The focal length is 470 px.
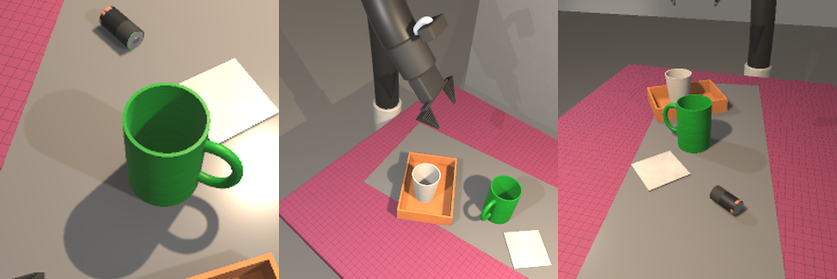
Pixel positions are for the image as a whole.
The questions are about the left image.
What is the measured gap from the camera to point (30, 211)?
17.24 inches

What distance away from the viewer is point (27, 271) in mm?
411

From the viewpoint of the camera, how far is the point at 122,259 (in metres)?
0.413

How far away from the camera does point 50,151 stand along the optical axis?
0.469 metres

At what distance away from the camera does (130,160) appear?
0.393 metres

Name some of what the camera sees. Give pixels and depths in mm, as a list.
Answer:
- battery (122, 27): 518 mm
- tile (231, 100): 491 mm
- mug (170, 131): 447 mm
